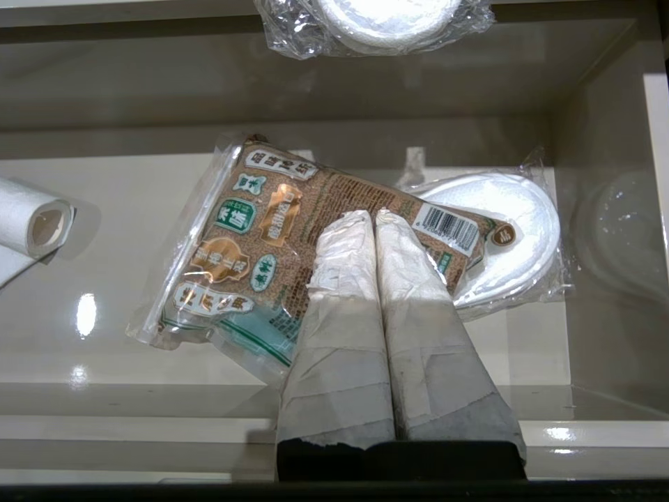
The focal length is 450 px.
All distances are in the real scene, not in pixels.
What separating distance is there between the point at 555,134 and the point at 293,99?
10.06 inches

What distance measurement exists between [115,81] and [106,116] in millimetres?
89

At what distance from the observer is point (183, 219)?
0.461 m

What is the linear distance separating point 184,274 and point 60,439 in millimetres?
152

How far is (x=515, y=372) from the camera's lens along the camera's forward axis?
43.9 centimetres

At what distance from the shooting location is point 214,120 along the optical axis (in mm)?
472

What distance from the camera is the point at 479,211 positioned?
393mm

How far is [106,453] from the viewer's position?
0.894 ft

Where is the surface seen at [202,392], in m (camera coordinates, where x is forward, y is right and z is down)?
(0.430, -0.125, 0.134)

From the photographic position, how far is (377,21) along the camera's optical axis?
9.37 inches

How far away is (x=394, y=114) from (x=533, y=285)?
0.691 feet

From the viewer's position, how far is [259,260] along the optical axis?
1.289ft

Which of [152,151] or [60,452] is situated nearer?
[60,452]

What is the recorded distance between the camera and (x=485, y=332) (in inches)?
17.46

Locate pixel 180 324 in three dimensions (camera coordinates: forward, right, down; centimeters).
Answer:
(39.0, -13.3, 6.4)

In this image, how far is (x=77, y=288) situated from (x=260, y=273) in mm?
210

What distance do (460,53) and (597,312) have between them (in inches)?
9.58

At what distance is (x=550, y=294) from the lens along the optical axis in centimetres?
44.1

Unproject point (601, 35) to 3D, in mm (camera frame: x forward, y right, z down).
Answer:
(323, 187, -151)

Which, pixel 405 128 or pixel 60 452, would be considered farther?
pixel 405 128
